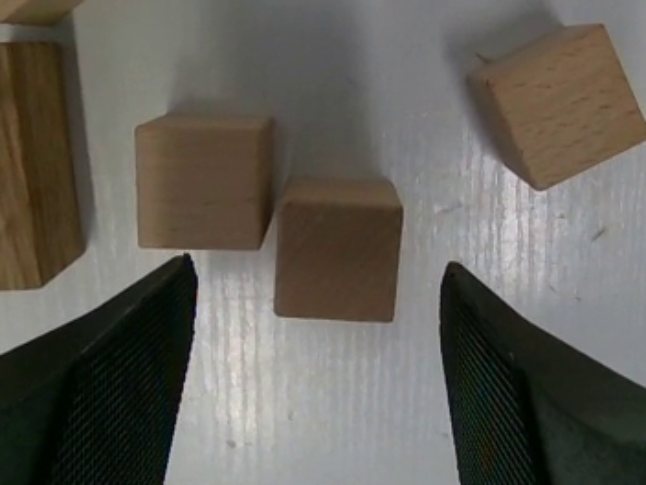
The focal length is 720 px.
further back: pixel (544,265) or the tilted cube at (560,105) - Pixel (544,265).
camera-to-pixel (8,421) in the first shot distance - 2.8 in.
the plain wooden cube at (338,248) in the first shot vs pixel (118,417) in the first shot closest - Pixel (118,417) in the first shot.
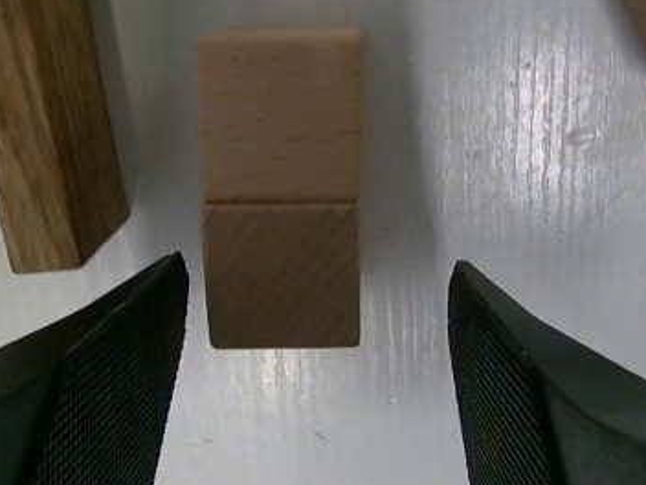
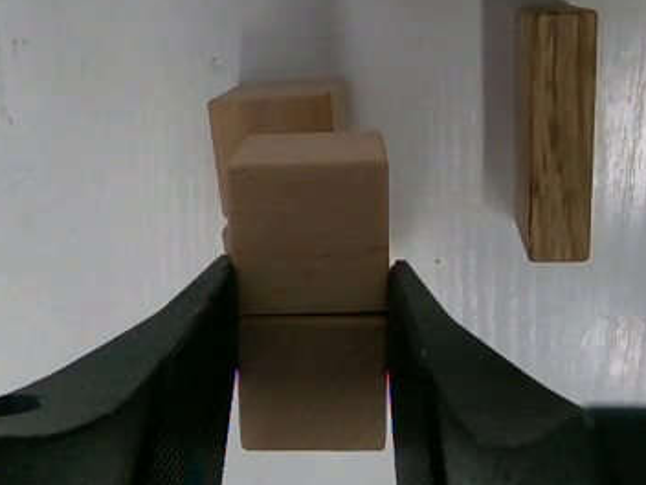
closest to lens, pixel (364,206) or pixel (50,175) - Pixel (364,206).
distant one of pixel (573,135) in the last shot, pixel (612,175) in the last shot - Pixel (612,175) in the last shot.
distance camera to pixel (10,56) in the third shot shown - 8.1 in.
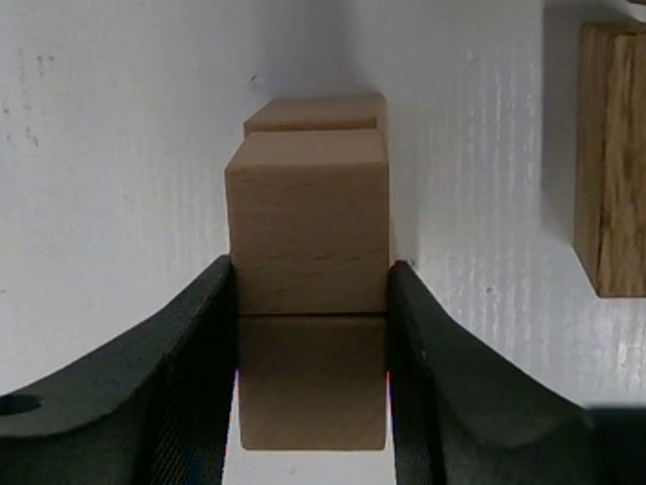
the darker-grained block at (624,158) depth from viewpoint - 5.9 in.
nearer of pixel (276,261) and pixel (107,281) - Pixel (276,261).
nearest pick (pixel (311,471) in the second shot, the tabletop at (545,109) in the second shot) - The tabletop at (545,109) in the second shot.
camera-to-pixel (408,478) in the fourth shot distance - 4.1 in.
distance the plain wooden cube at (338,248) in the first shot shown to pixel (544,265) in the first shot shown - 2.6 in.
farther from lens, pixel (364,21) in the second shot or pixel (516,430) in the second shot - Pixel (364,21) in the second shot.
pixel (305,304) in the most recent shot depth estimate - 5.4 in.
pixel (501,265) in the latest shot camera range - 7.6 in.
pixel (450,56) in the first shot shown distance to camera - 7.4 in.
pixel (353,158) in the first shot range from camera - 7.8 in.
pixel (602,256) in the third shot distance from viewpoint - 7.9 in.
